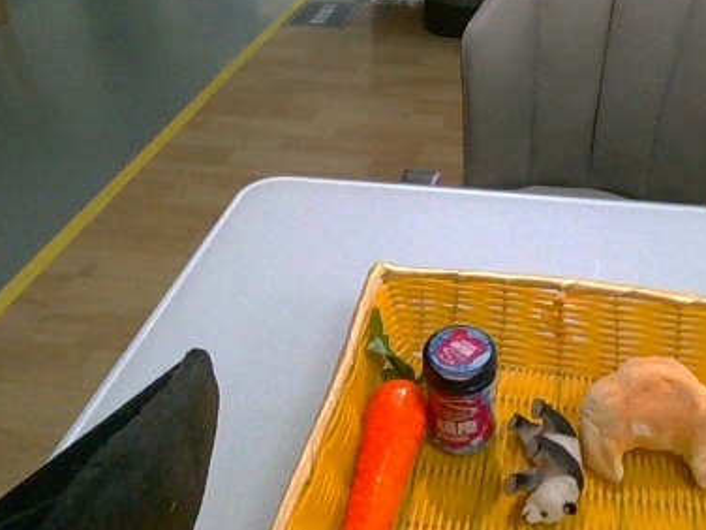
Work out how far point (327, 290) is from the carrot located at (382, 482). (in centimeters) Roughly 26 cm.
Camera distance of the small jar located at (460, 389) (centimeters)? Roughly 45 cm.
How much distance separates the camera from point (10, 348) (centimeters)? Roughly 183 cm.
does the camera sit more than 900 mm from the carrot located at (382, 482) No.
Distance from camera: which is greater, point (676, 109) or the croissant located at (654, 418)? Point (676, 109).
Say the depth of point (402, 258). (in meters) Roughly 0.73 m.
